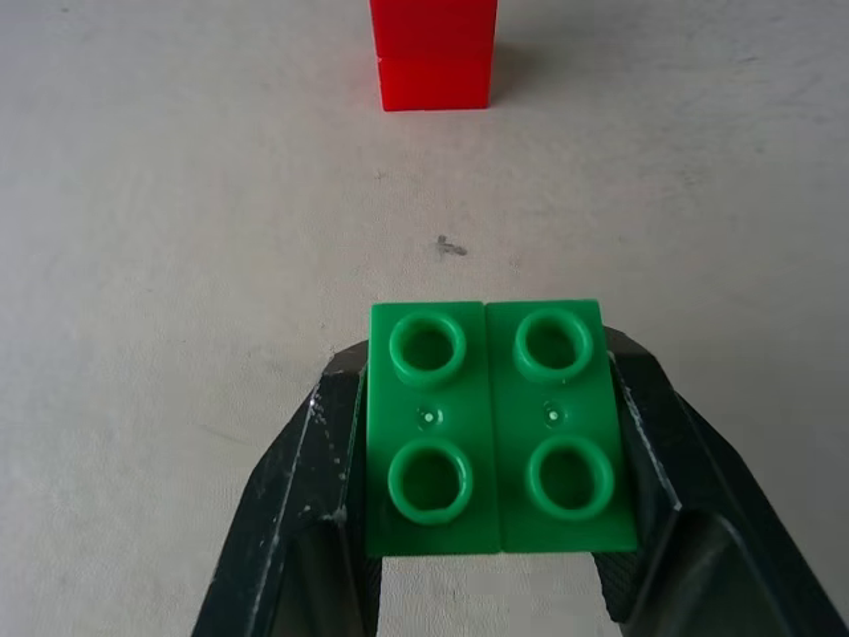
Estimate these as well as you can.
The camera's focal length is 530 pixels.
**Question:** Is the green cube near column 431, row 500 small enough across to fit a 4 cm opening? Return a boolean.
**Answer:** True

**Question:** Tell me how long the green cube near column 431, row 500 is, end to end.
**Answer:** Roughly 3.2 cm

